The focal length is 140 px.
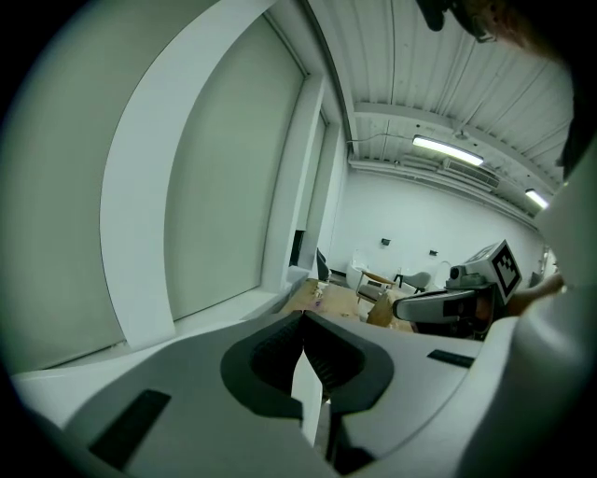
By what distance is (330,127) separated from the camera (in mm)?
1809

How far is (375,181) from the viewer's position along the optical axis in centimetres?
295.8

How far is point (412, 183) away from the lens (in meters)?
2.616

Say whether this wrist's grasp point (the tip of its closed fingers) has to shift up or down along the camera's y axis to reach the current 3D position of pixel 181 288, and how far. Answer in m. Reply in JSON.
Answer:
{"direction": "down", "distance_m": 0.204}

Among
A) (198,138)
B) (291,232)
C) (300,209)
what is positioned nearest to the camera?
(198,138)

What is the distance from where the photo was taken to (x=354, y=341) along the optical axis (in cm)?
6.5

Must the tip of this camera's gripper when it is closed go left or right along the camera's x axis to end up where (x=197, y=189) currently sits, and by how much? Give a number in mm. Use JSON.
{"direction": "left", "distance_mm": 521}

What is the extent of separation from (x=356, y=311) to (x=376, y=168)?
9.729ft

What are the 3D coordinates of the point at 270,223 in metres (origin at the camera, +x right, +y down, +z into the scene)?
(-0.252, -0.148, 1.188)

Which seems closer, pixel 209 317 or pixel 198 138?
pixel 198 138

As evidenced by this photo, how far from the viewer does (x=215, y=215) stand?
73.0 centimetres

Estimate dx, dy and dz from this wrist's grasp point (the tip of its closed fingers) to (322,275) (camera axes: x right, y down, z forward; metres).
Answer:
(0.224, 0.319, 1.357)

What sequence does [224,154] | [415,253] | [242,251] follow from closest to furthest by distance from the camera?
[224,154], [242,251], [415,253]

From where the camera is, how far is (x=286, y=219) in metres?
1.142

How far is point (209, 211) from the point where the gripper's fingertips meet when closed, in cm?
79.6

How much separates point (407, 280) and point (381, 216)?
166.1 centimetres

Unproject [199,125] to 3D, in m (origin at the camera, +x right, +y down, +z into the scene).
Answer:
(-0.487, -0.555, 0.479)

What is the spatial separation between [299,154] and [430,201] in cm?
326.7

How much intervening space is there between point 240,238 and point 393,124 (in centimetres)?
282.5

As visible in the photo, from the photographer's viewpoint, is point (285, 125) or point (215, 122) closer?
point (215, 122)

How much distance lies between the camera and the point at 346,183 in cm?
313.0

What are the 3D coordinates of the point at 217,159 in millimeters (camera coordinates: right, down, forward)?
(-445, -441, 637)

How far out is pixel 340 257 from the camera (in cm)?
331.7

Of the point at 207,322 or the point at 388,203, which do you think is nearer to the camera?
the point at 207,322

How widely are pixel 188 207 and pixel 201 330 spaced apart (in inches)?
23.14

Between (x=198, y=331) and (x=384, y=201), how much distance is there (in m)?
3.644

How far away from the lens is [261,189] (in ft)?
3.327
